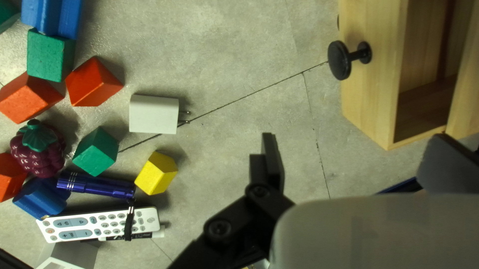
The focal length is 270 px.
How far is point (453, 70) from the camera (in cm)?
27.1
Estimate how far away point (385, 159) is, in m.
0.468
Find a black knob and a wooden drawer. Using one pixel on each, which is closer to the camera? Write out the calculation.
Black knob: at (340, 57), depth ≈ 19.8 cm
Wooden drawer: at (413, 26), depth ≈ 25.4 cm
Depths: 19.8 < 25.4
Closer: black knob
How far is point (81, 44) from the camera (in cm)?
26.7
